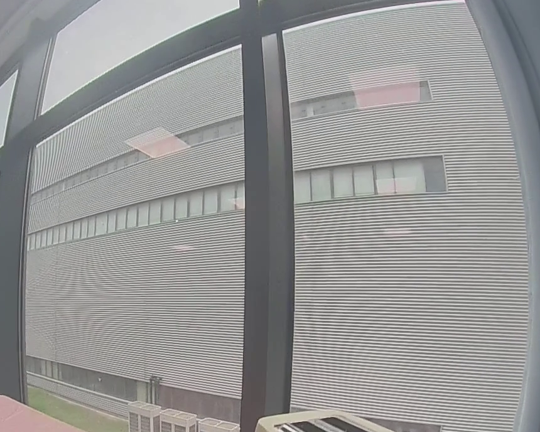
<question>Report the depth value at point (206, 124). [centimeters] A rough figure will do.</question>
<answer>111</answer>
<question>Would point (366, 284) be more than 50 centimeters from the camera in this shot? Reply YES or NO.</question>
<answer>YES.</answer>
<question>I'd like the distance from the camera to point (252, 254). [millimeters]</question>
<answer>793</answer>
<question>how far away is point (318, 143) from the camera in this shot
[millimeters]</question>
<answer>926</answer>
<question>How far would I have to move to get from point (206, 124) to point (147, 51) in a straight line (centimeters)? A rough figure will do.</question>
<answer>44</answer>
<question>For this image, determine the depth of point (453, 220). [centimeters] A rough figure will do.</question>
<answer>75</answer>
